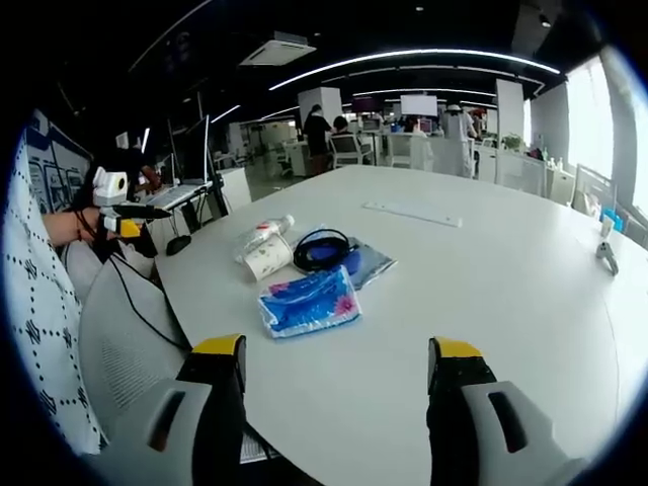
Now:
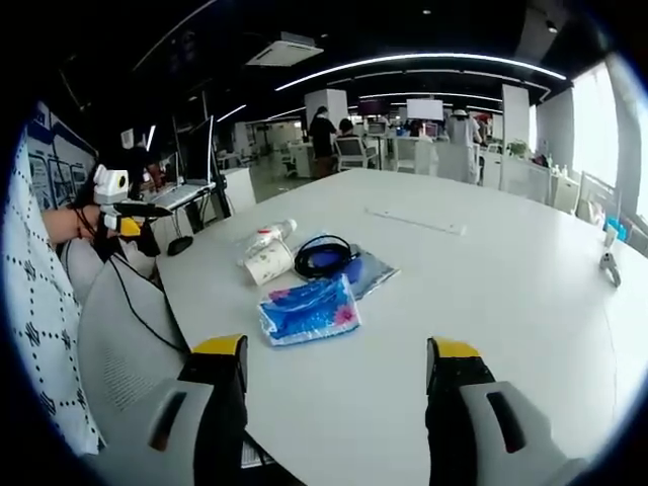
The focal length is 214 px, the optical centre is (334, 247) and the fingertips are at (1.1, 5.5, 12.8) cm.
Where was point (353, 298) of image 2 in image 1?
[352, 288]
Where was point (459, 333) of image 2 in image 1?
[458, 329]
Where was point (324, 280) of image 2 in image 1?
[323, 273]
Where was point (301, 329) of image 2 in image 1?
[301, 321]
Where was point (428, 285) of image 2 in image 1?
[427, 275]
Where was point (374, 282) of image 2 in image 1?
[372, 273]
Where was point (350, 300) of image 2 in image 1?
[350, 290]
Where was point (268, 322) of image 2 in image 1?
[269, 315]
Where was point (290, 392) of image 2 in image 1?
[292, 383]
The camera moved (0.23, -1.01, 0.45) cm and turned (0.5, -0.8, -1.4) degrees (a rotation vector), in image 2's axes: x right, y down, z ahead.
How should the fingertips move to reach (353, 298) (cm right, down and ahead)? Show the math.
Match in image 1: (352, 288)
Lens distortion: small
Corrected for the turn = (352, 288) rotated by (-0.5, 0.8, 1.4) degrees = (354, 290)
Parallax in y = 290 − 298 = -8 px, too small to triangulate
Depth ≈ 29.6 cm
Right of the camera ≈ 2.7 cm
Down from the camera ≈ 7.2 cm
Offset = (right, down, depth) − fingertips = (2.7, 7.2, 29.6) − (1.1, 5.5, 12.8) = (1.6, 1.7, 16.8) cm
Would the fingertips close on that exact spot? no
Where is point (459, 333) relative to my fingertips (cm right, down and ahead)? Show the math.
Match in image 1: (458, 329)
Lens distortion: too large to triangulate
Depth ≈ 25.0 cm
Right of the camera ≈ 17.9 cm
Down from the camera ≈ 12.4 cm
Offset = (right, down, depth) − fingertips = (17.9, 12.4, 25.0) − (1.1, 5.5, 12.8) = (16.8, 6.9, 12.2) cm
Would the fingertips close on that exact spot? no
